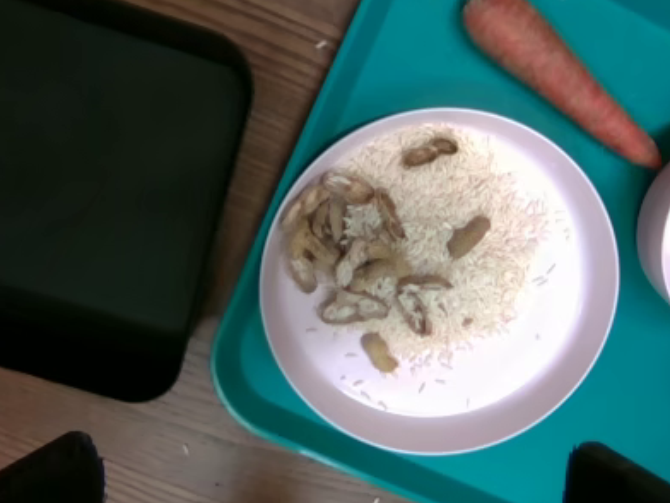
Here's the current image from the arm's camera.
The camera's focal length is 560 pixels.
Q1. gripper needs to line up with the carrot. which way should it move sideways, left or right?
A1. Right.

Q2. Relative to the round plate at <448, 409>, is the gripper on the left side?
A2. Yes.

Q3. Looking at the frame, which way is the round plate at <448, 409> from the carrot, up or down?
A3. Down.

